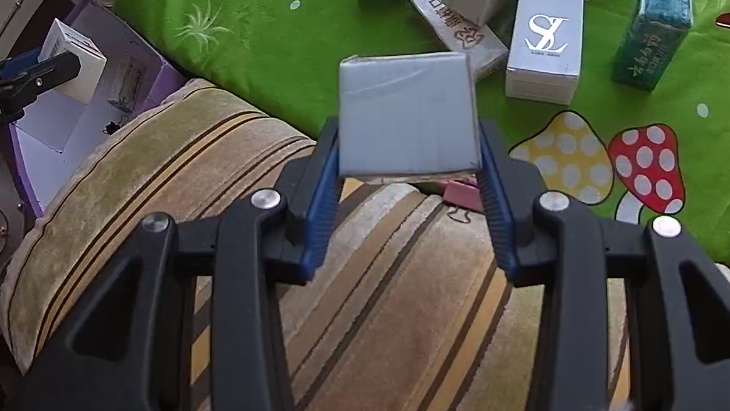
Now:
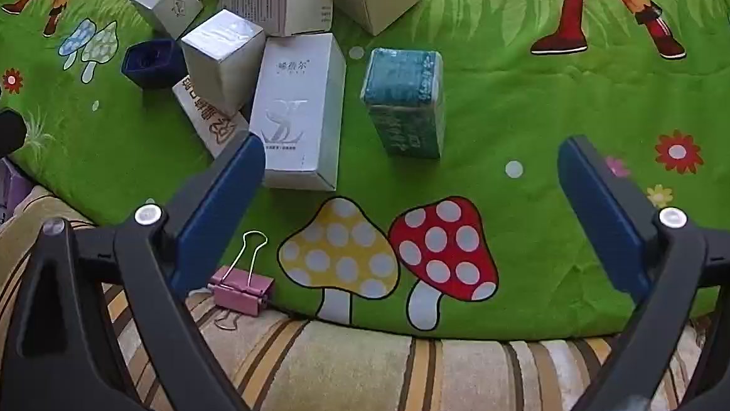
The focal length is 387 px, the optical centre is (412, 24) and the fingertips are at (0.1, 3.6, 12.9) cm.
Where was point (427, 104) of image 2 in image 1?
[686, 28]
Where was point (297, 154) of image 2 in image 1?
[561, 60]
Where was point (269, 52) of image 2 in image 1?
out of view
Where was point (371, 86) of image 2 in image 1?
[647, 7]
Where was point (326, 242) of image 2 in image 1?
[556, 149]
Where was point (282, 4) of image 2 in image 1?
out of view
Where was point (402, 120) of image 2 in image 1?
[661, 40]
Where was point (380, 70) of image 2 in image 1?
out of view
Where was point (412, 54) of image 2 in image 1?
out of view
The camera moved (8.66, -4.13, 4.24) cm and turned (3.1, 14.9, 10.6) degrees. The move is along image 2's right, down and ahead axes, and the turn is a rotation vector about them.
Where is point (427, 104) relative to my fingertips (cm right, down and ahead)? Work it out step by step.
Same point in image 1: (686, 28)
Lens distortion: too large to triangulate
Depth by eye ≈ 14.8 cm
Right of the camera = (x − centre x) × depth ÷ focal length = (427 − 412) × 14.8 ÷ 387 = 0.6 cm
Down from the camera = (y − centre y) × depth ÷ focal length = (104 − 24) × 14.8 ÷ 387 = 3.1 cm
Offset = (right, down, depth) − fingertips = (0.6, 3.1, 14.8) − (0.1, 3.6, 12.9) = (0.5, -0.5, 1.9) cm
If I closed now, would that point be between the fingertips? no
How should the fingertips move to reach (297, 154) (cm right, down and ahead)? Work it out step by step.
Same point in image 1: (561, 60)
Lens distortion: too large to triangulate
Depth by eye ≈ 17.2 cm
Right of the camera ≈ -5.5 cm
Down from the camera ≈ 6.2 cm
Offset = (right, down, depth) − fingertips = (-5.5, 6.2, 17.2) − (0.1, 3.6, 12.9) = (-5.6, 2.6, 4.3) cm
If I closed now, would that point be between the fingertips? no
